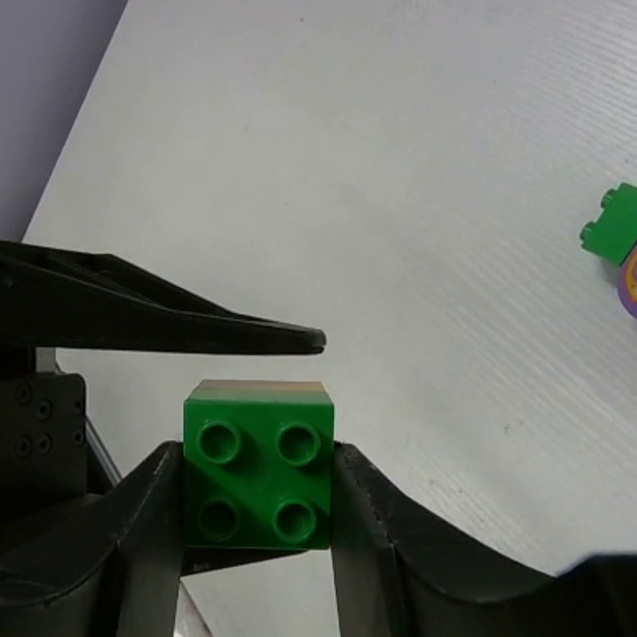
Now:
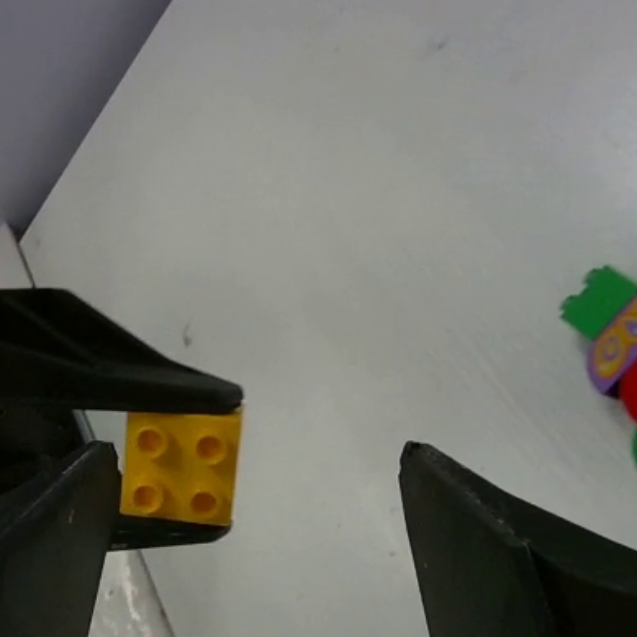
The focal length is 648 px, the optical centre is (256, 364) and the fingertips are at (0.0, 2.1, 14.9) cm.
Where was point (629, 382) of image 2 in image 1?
out of view
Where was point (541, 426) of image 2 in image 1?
[576, 368]
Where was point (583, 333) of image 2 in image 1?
[609, 259]
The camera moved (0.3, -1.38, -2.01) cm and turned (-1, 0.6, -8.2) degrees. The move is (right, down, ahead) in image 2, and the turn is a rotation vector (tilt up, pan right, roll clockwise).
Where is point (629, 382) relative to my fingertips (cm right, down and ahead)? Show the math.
Match in image 1: out of view, so can't triangulate
Depth by eye ≈ 28.1 cm
Right of the camera ≈ 16.4 cm
Down from the camera ≈ 0.8 cm
Offset = (right, down, depth) - fingertips = (16.4, 0.8, 28.1) - (0.0, 2.1, 14.9) = (16.4, -1.3, 13.2) cm
Is that point where the fingertips would close? no
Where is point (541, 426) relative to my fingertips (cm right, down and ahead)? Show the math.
Match in image 1: (576, 368)
Lens distortion: small
With the camera's turn undone = (576, 368) rotated by (1, -0.6, 8.2) degrees = (564, 402)
Shift in y = 402 - 426 = -24 px
Pixels from centre = 402 - 364 = 38 px
Depth = (focal length × move down - pixels from centre × move ahead) / shift = (648 × (-1.38) - 38 × (-2.01)) / (-24) = (-894.24 - (-76.38)) / (-24) = -817.86 / (-24) = 34.1 cm
Right of the camera = (x - centre x) × depth / focal length = (541 - 256) × 34.1 / 648 = 15.0 cm
Down from the camera = (y - centre y) × depth / focal length = (426 - 364) × 34.1 / 648 = 3.3 cm
Offset = (right, down, depth) - fingertips = (15.0, 3.3, 34.1) - (0.0, 2.1, 14.9) = (15.0, 1.2, 19.2) cm
Is that point where the fingertips would close? no
